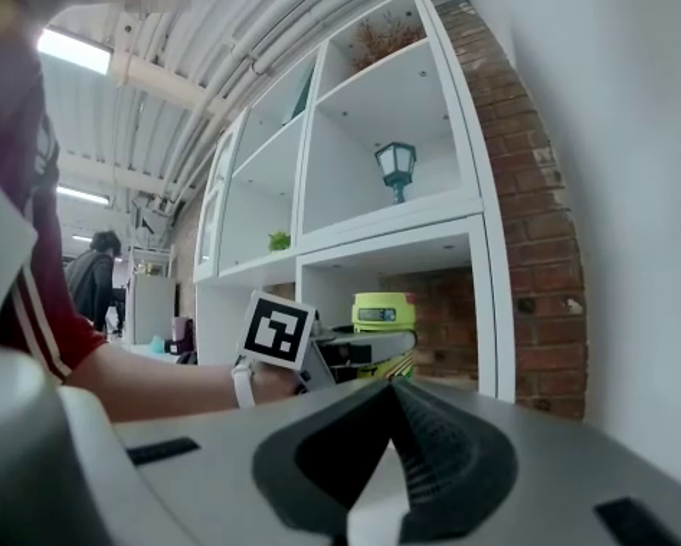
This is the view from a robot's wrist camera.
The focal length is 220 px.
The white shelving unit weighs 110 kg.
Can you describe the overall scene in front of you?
A tall white shelving unit stands against a brick wall, holding a few decorative items. A person's arm reaches in from the left near a black-and-white square marker and a bright yellow-green object. Another person with dark hair is in the background, under a white ceiling with exposed pipes and lights.
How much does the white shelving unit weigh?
110 kg
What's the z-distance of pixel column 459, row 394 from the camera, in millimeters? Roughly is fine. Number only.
77
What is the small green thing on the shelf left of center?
A small leafy green plant
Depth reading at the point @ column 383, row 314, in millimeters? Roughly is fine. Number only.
247
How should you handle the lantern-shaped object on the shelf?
Grip it gently by its narrow stem and keep it upright, avoiding pressure on the pale panels.
